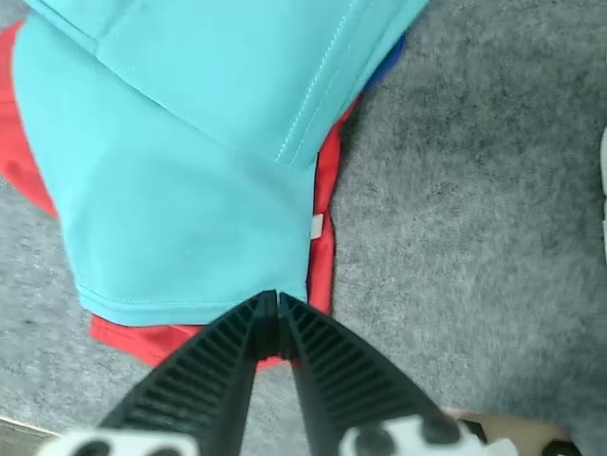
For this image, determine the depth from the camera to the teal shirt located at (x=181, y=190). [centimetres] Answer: It's roughly 19.3 centimetres from the lens.
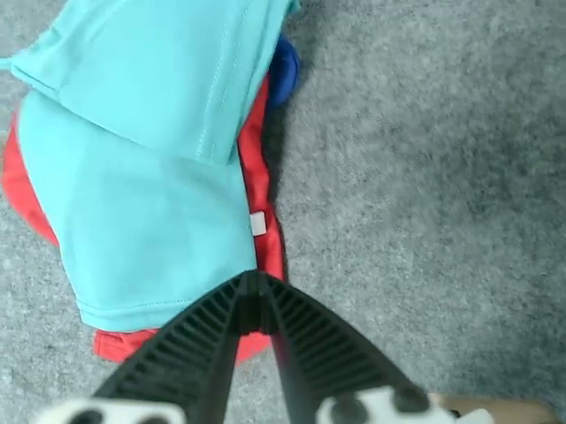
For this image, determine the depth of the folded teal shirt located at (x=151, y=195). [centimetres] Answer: It's roughly 22.3 centimetres from the lens.
